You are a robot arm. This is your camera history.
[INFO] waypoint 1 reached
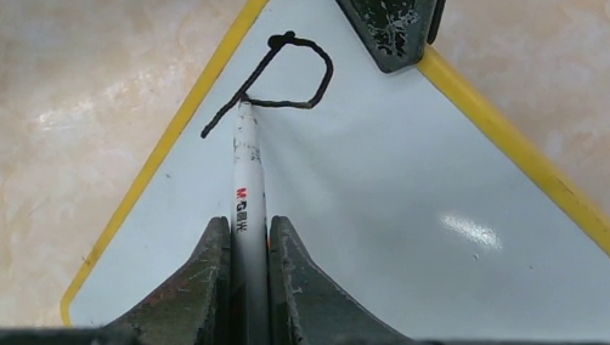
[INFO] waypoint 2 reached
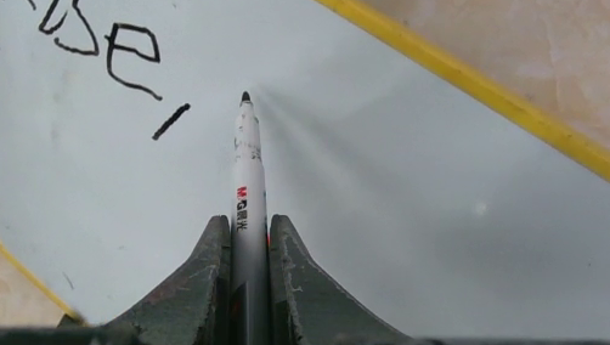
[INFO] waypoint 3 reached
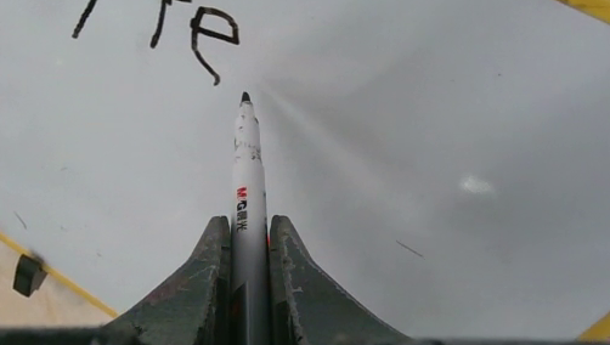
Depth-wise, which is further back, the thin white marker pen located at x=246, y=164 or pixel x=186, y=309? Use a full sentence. Checking the thin white marker pen located at x=246, y=164 against pixel x=186, y=309, the farther from the camera turns out to be the thin white marker pen located at x=246, y=164.
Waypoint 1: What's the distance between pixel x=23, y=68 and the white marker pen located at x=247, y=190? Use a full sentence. The segment joining pixel x=23, y=68 and the white marker pen located at x=247, y=190 has a length of 305 mm.
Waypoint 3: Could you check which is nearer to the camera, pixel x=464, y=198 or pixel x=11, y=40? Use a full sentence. Depth-wise, of pixel x=464, y=198 and pixel x=11, y=40, the nearer is pixel x=464, y=198.
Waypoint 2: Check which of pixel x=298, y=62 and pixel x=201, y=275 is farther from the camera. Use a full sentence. Out of pixel x=298, y=62 and pixel x=201, y=275, the one further from the camera is pixel x=298, y=62.
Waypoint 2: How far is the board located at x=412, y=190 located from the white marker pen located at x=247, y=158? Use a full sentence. The actual distance between the board located at x=412, y=190 and the white marker pen located at x=247, y=158 is close to 57 mm.
